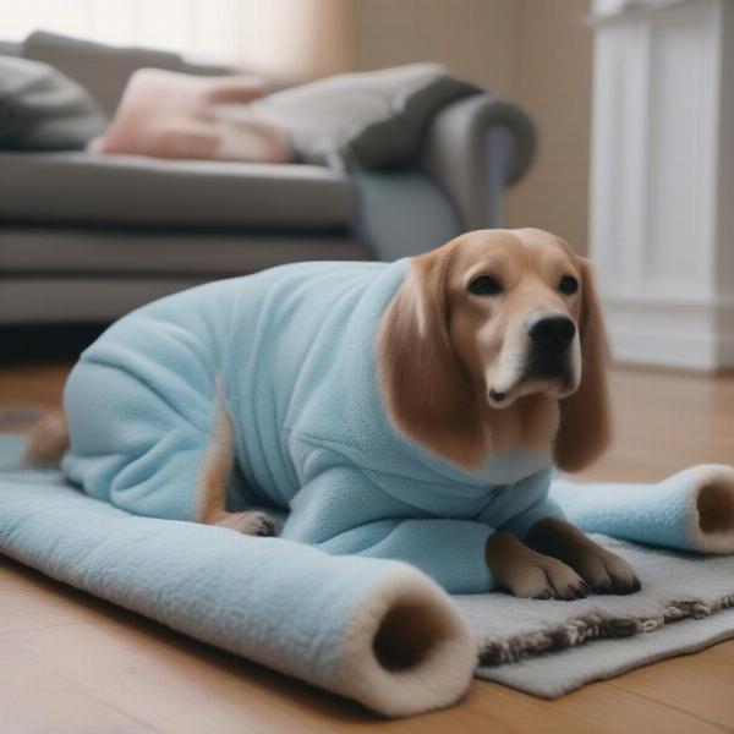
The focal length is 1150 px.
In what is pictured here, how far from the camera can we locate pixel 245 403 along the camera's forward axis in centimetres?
149

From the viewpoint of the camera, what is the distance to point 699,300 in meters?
3.69

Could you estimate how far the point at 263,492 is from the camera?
1.53 meters

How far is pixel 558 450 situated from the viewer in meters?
1.28

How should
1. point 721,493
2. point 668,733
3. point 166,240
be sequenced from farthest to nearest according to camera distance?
point 166,240, point 721,493, point 668,733

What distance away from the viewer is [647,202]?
153 inches

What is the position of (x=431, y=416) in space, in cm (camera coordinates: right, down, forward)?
(7, 5, 118)

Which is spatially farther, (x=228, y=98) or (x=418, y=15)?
(x=418, y=15)

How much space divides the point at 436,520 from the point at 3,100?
8.27 ft

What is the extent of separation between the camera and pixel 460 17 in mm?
5637

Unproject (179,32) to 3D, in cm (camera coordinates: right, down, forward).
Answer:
(-80, -143, 490)

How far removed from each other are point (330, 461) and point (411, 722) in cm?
44

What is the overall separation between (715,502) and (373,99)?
263 cm

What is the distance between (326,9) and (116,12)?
0.95 m

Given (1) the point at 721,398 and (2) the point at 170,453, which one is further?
(1) the point at 721,398

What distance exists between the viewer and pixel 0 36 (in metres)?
4.45

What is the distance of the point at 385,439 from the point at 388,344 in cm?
10

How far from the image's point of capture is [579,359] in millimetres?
1156

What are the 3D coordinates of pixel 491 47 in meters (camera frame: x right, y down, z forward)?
(0.62, -1.59, 5.73)

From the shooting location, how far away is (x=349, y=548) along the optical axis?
1.21 metres

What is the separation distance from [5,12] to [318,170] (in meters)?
1.63

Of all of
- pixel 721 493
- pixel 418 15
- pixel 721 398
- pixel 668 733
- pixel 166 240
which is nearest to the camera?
pixel 668 733
